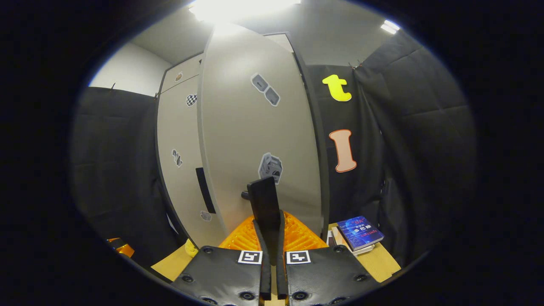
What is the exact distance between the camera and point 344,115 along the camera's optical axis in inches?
32.62

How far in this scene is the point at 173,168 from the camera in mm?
281

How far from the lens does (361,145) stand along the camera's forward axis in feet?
2.713

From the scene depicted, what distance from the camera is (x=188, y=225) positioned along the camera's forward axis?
11.86 inches

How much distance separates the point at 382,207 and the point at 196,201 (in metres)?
1.125

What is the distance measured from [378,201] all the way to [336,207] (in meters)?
0.356

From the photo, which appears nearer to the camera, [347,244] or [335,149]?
[347,244]

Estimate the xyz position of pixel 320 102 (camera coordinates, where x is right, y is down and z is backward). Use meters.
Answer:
(0.330, -0.424, -0.835)

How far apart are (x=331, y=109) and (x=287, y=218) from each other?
924mm

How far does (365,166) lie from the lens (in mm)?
819

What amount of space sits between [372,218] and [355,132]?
2.535 ft

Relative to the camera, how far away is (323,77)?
83.9cm

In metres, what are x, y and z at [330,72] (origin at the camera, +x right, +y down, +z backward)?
(0.473, -0.781, -0.837)

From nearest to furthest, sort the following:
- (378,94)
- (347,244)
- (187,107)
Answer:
(187,107), (347,244), (378,94)

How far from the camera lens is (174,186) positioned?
28.6 cm

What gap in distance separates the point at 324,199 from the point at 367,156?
766mm

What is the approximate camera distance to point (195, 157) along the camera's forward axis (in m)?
0.285

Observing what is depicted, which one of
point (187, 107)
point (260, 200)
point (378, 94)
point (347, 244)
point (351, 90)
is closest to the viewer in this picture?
point (260, 200)

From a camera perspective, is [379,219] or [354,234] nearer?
[354,234]

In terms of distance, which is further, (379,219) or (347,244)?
(379,219)

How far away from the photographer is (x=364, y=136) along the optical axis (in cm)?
82.0

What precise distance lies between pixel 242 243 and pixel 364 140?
1030 mm

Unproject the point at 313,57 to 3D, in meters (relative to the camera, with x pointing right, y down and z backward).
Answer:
(0.356, -0.988, -0.858)
